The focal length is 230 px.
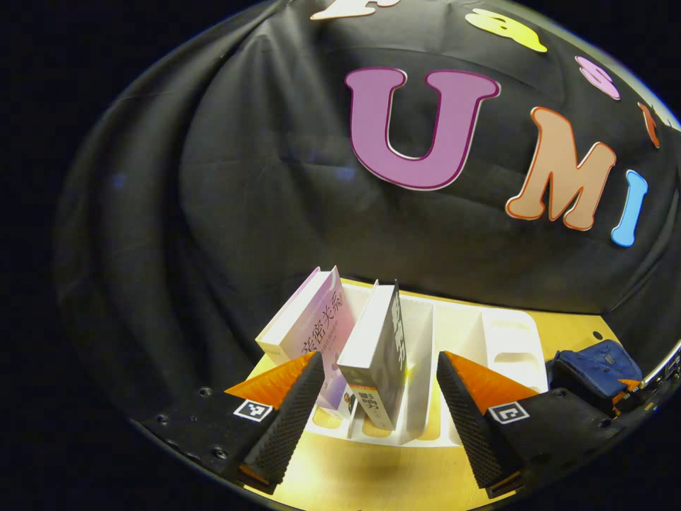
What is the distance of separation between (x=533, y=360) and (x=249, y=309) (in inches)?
27.12

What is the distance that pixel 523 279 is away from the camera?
474mm

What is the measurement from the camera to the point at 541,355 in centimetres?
19.8

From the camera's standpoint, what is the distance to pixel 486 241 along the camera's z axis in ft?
1.468

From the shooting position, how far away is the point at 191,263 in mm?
503

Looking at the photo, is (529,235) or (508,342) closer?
(508,342)

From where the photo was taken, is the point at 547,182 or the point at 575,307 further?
the point at 575,307

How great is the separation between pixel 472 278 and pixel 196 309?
2.533 ft

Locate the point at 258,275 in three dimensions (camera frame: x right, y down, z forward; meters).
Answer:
(-0.221, 0.057, 0.579)

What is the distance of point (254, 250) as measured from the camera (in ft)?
1.760

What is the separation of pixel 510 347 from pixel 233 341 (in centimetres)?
74.4

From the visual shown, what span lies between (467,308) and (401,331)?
112 mm

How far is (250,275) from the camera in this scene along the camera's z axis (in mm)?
572

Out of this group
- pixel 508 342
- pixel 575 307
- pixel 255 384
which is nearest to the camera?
pixel 255 384

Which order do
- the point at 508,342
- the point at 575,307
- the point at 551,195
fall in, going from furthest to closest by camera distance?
the point at 575,307, the point at 551,195, the point at 508,342

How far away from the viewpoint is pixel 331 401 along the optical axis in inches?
9.22

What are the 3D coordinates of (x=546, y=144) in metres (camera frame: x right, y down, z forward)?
(0.378, -0.256, 0.247)

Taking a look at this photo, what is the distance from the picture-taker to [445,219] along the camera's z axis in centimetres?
45.1

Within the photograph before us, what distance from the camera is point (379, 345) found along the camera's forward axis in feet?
0.604

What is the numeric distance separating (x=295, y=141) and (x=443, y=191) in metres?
0.329

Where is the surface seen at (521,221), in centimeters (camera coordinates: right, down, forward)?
(39.3, -9.2, 37.8)

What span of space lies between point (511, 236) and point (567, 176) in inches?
8.76

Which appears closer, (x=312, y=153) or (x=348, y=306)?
(x=348, y=306)
